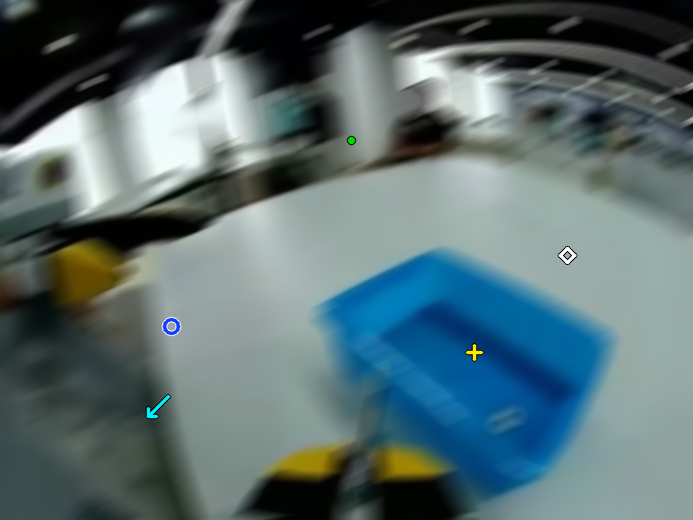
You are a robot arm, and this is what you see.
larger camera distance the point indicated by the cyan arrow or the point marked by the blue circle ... The point marked by the blue circle
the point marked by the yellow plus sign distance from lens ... 20.5 centimeters
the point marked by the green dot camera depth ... 408.7 centimeters
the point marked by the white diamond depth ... 32.9 centimeters
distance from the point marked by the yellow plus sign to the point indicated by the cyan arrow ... 28.2 centimeters
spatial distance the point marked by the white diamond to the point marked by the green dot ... 416.5 centimeters
